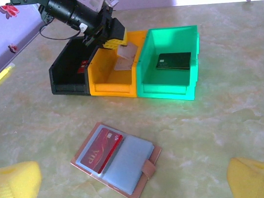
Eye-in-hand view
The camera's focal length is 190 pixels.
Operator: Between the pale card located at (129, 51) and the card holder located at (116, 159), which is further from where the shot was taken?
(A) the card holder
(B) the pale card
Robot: B
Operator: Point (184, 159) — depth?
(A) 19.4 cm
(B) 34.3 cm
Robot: B
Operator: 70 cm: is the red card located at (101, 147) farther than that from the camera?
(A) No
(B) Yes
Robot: A
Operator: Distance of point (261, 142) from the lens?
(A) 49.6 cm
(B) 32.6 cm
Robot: B
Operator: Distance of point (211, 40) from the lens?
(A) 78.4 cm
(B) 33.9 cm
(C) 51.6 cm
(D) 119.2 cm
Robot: C
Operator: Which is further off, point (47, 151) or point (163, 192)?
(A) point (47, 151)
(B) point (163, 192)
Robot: A
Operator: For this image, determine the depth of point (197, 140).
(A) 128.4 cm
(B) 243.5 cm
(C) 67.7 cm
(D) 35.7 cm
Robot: D
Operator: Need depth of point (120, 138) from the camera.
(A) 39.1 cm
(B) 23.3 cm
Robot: A
